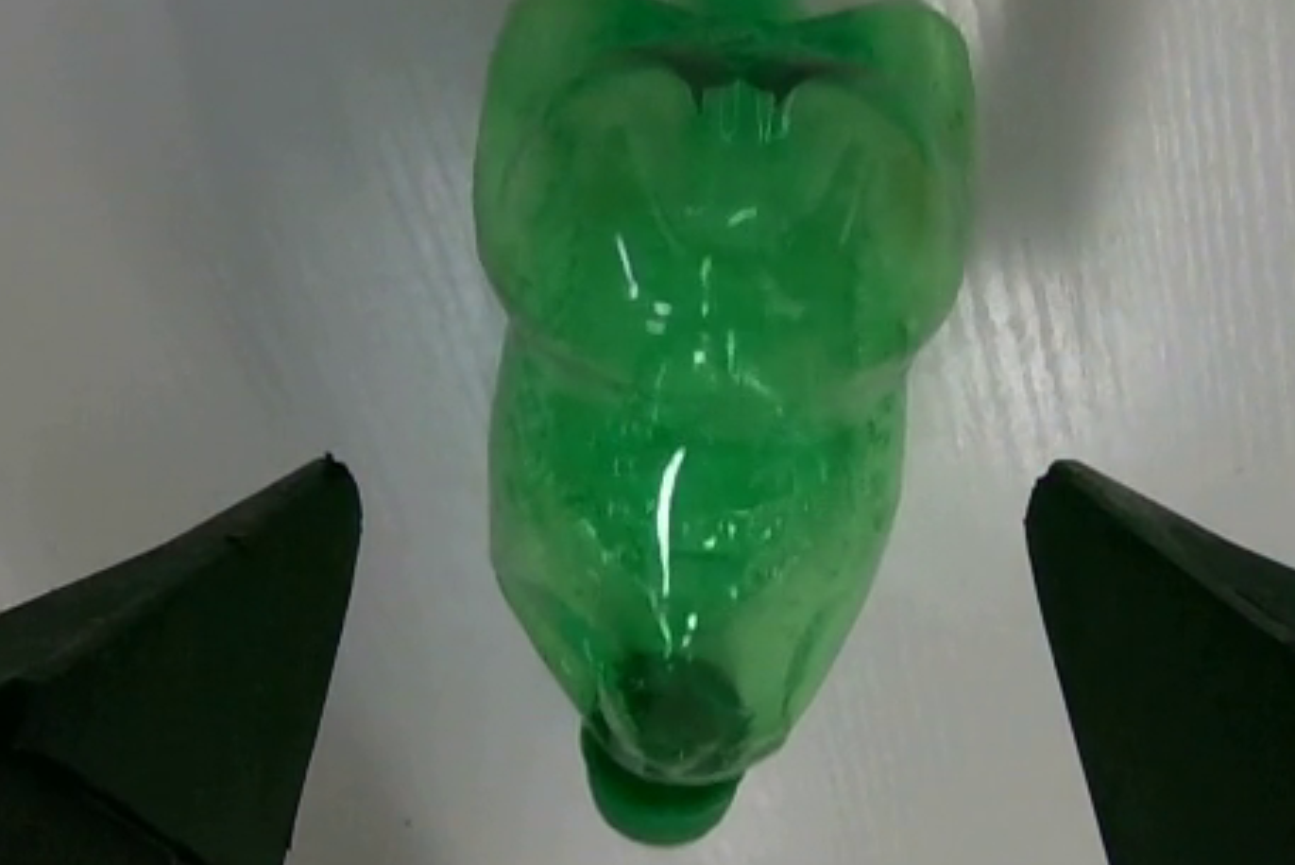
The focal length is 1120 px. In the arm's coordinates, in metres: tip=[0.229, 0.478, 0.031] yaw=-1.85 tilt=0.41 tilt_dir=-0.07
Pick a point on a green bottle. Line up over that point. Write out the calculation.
Green bottle: at (721, 194)
Where the gripper would land: (691, 482)
Error right in the picture ≈ 0.004 m
Error up in the picture ≈ 0.043 m
Picture right, in the arm's axes = (cos(yaw), sin(yaw)) = (cos(-1.85), sin(-1.85)) = (-0.276, -0.961)
Picture up, in the arm's axes = (-sin(yaw), cos(yaw)) = (0.961, -0.276)
Move = error right × picture right + error up × picture up = 0.004 × (-0.276, -0.961) + 0.043 × (0.961, -0.276) = (0.040, -0.016) m
New position = tip + move = (0.229, 0.478) + (0.040, -0.016) = (0.269, 0.462) m
Distance to move = √(0.040² + (-0.016)²) = 0.043 m
Lined up to begin with (within 0.02 m)? 0.043 ≥ 0.02, so no
